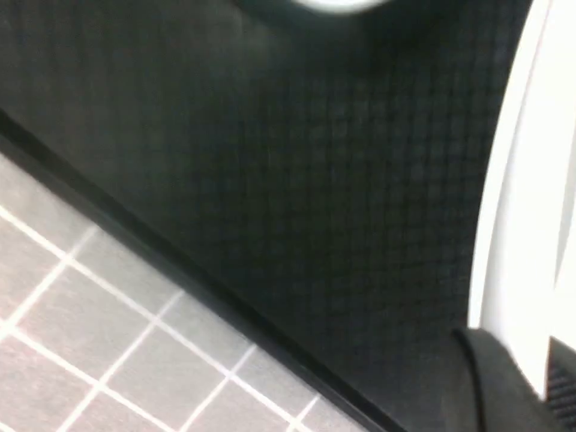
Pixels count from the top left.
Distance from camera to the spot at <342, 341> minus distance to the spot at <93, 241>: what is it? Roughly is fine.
45 millimeters.
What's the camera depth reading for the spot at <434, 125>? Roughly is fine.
273 millimeters.
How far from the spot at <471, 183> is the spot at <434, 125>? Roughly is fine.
39 millimeters.
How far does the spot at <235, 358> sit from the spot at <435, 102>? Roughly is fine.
163 millimeters.
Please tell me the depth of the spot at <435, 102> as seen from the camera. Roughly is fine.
270 millimeters.
